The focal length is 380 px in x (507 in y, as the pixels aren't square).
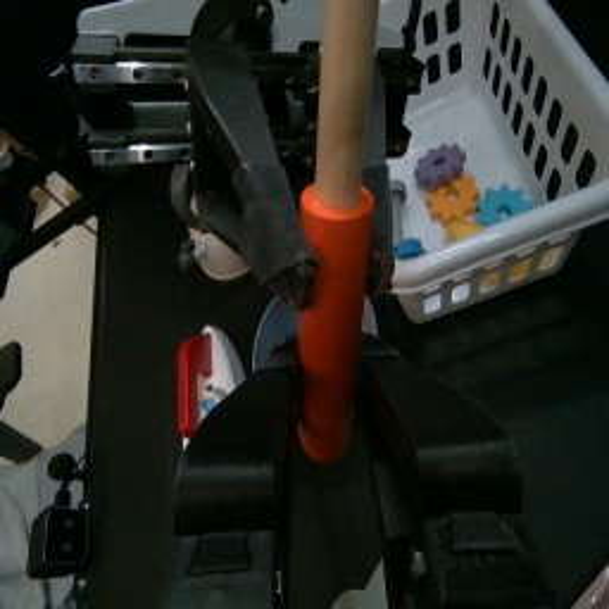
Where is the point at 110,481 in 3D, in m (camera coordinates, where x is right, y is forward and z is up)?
(-0.226, 0.433, -0.154)

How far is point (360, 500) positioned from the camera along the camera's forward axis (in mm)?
325

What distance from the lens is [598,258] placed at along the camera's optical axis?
33.6 cm

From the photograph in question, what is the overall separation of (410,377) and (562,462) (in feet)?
0.846

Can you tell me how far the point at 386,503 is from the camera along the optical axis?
10.5cm

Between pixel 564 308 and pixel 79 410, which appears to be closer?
pixel 564 308

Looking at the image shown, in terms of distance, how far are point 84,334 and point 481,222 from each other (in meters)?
1.789

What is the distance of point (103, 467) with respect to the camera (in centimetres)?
44.6

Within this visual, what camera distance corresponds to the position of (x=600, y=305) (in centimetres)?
31.8

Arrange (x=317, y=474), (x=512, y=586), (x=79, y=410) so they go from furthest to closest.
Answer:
(x=79, y=410)
(x=317, y=474)
(x=512, y=586)

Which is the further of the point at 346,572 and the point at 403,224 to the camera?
the point at 403,224

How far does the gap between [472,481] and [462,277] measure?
0.264m

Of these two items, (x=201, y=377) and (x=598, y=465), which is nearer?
(x=598, y=465)

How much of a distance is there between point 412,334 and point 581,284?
0.151 meters

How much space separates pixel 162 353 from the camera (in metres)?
0.491

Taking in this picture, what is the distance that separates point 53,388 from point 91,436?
1420mm

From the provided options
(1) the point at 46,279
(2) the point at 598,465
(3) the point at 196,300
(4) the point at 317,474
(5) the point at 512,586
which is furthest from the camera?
(1) the point at 46,279

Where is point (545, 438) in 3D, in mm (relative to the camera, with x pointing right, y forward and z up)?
(191, 292, -79)

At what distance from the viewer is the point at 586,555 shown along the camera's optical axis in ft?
0.836

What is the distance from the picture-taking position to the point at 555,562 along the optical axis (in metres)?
0.259

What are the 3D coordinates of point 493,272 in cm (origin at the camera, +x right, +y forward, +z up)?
(16.4, 32.2, 2.2)

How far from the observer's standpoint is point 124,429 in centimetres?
45.9

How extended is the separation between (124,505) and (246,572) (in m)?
0.414
